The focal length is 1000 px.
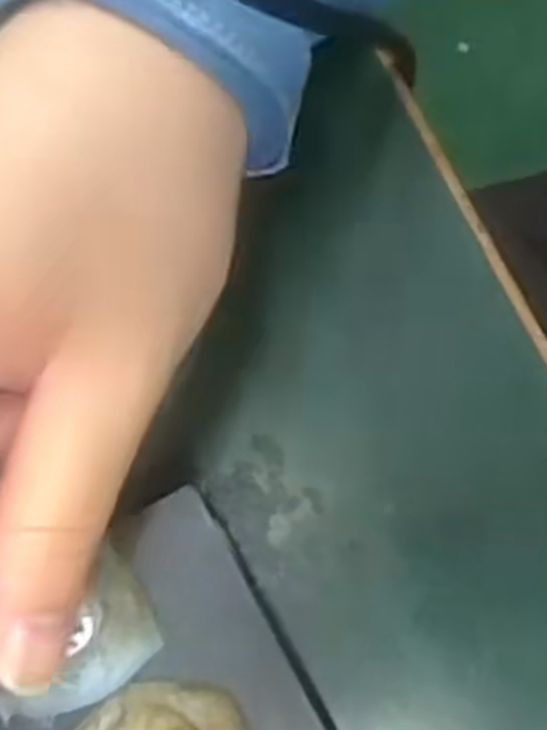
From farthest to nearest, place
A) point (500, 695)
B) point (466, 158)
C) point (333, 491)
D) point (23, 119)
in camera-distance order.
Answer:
1. point (466, 158)
2. point (333, 491)
3. point (500, 695)
4. point (23, 119)

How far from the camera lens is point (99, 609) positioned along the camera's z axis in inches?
8.10

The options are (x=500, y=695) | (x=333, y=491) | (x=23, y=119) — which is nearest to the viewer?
(x=23, y=119)

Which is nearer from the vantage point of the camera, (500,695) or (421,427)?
(500,695)

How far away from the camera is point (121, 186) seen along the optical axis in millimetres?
179

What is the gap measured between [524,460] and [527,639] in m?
0.077

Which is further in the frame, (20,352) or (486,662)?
(486,662)

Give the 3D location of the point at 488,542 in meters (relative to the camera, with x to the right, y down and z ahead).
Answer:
(0.084, 0.070, 0.383)

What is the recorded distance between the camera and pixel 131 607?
207mm

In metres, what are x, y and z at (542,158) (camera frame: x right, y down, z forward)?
(0.320, -0.246, 1.162)

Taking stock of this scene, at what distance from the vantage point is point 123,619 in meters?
0.205

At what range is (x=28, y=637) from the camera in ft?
0.605

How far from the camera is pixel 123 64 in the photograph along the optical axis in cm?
18.3

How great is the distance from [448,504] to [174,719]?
214 millimetres

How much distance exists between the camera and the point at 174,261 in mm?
186

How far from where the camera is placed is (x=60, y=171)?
0.174 m

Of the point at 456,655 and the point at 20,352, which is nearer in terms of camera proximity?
the point at 20,352

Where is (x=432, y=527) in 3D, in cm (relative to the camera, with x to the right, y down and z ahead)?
(6.2, 6.4, 38.5)

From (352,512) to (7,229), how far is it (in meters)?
0.242

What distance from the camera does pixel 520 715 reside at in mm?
328

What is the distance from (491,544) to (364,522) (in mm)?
51

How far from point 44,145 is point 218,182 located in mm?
33
